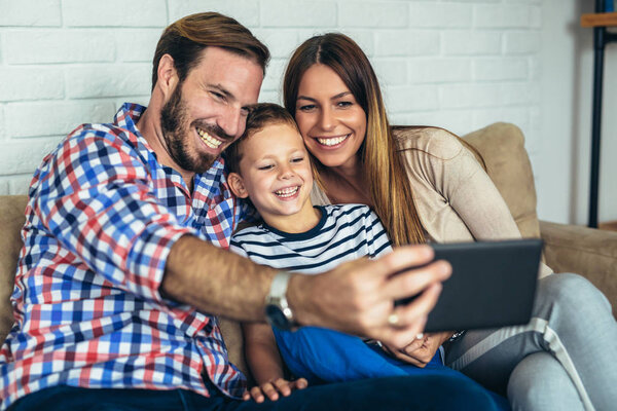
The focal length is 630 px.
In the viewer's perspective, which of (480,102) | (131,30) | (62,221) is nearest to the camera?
(62,221)

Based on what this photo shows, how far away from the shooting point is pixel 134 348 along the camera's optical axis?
45.1 inches

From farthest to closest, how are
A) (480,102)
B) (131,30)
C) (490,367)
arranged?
(480,102)
(131,30)
(490,367)

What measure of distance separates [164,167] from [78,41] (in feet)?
1.75

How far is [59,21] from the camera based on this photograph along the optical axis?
1.56 metres

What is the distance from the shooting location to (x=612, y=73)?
270 centimetres

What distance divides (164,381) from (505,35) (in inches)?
73.4

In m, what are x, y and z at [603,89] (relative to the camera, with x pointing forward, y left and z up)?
(2.71, -1.26, 0.50)

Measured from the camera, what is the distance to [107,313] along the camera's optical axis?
3.76ft

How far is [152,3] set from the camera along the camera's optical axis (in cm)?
169

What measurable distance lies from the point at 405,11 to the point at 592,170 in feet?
3.29

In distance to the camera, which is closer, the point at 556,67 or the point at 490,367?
the point at 490,367

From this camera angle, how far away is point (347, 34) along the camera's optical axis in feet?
6.67

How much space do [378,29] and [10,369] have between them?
1.52 m

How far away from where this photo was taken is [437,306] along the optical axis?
0.89 metres

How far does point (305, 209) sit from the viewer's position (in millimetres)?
1494

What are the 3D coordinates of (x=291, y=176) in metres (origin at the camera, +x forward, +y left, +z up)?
(1.42, 0.04, 0.07)

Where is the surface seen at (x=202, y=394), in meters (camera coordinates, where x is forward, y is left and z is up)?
(1.17, 0.20, -0.35)

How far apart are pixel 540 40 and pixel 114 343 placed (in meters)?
2.06

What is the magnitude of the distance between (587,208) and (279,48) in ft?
5.46

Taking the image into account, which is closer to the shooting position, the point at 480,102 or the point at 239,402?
the point at 239,402

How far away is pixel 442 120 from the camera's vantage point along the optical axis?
7.52 feet

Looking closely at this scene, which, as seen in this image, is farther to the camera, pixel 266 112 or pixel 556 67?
pixel 556 67
